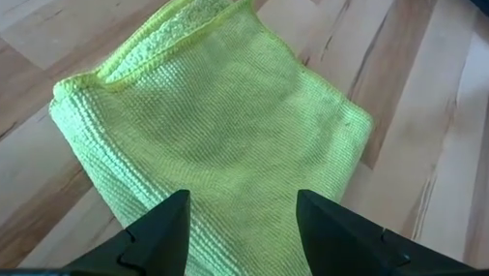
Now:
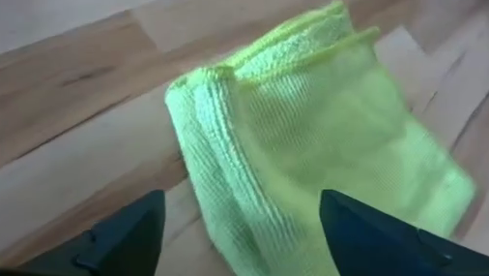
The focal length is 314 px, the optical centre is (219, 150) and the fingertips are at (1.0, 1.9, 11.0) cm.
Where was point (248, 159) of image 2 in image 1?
[128, 155]
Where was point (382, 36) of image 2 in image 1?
out of view
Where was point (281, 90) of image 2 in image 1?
[158, 80]
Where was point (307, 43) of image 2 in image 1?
[180, 26]
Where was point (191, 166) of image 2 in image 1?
[91, 173]
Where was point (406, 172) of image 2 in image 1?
[305, 123]
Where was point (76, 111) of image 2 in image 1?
out of view
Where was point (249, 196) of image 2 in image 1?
[138, 188]
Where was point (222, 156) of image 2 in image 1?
[104, 159]
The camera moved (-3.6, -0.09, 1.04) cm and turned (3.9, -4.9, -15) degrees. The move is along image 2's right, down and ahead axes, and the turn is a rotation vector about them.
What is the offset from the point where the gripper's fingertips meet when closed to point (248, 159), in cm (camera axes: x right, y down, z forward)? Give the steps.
Same point in image 1: (128, 155)
Lens distortion: small
Corrected for the turn = (128, 155) rotated by (-3.9, 4.9, 15) degrees = (155, 156)
Parallax in x = 155 - 248 = -93 px
Pixels from centre = 155 - 219 = -64 px
Depth = (focal length * move right - pixels from centre * move ahead) / parallax = (314 * (-3.6) - (-64) * 1.04) / (-93) = (-1130.4 - (-66.56)) / (-93) = -1063.84 / (-93) = 11.4 cm
Right of the camera = (x - centre x) * depth / focal length = (248 - 219) * 11.4 / 314 = 1.1 cm
Down from the camera = (y - centre y) * depth / focal length = (159 - 150) * 11.4 / 314 = 0.3 cm
From the fingertips = (right, down, depth) - fingertips = (1.1, 0.3, 11.4) - (1.0, 1.9, 11.0) = (0.1, -1.6, 0.4) cm
Between the fingers? maybe
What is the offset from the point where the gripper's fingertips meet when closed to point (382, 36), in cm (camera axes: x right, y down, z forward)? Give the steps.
Same point in image 1: out of view, so can't triangulate
Depth ≈ 23.3 cm
Right of the camera ≈ 12.2 cm
Down from the camera ≈ -8.6 cm
From the fingertips = (right, down, depth) - fingertips = (12.2, -8.6, 23.3) - (1.0, 1.9, 11.0) = (11.2, -10.5, 12.3) cm
Between the fingers? no
